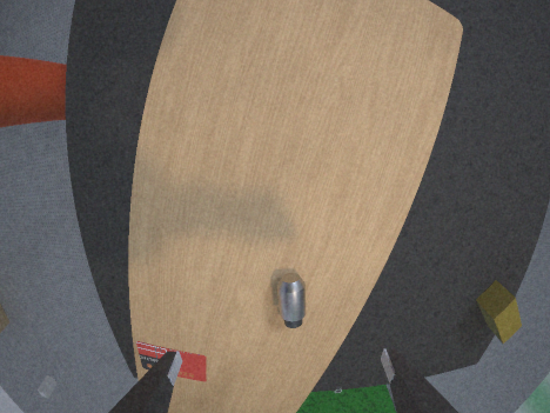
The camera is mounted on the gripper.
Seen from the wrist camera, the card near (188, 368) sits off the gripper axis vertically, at 0.154 meters down.
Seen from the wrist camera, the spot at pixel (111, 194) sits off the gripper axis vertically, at 0.058 meters up.
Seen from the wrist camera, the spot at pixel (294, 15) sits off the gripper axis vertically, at 0.191 meters up.
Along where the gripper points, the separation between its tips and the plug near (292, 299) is 0.089 meters.
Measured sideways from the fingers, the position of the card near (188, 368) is 0.110 meters left.
